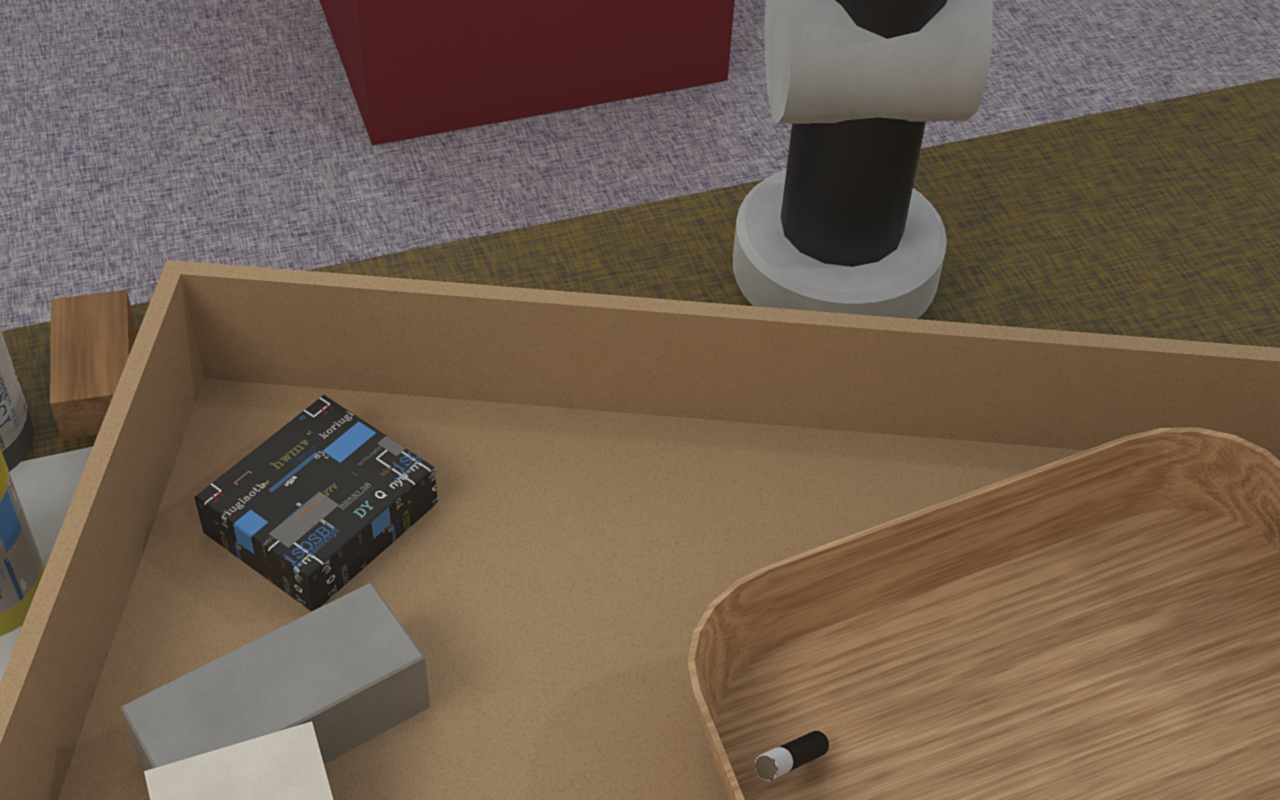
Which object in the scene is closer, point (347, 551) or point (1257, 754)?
point (1257, 754)

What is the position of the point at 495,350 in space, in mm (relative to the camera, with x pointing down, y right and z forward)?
(-24, -70, 820)

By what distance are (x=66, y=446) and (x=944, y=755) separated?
441 mm

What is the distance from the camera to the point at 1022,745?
0.679 m

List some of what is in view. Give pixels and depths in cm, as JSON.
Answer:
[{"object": "battery", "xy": [791, 755], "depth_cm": 66.6}, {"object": "box", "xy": [317, 501], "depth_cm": 76.6}]

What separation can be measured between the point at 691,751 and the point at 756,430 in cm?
18.6

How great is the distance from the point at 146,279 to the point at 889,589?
1.319 meters

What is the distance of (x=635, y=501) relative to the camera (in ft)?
2.650

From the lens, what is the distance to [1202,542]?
73.5 cm

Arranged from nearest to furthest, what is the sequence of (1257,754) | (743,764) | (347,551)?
1. (1257,754)
2. (743,764)
3. (347,551)

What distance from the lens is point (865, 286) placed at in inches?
34.15

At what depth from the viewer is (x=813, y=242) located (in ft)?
2.864

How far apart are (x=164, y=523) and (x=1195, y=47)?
1.798 meters

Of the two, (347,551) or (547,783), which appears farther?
(347,551)

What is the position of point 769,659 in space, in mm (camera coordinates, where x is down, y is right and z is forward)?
(113, 56, 736)

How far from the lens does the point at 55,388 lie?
2.669 ft

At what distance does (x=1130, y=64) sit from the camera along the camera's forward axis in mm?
2194

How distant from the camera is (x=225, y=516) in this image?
2.488 feet
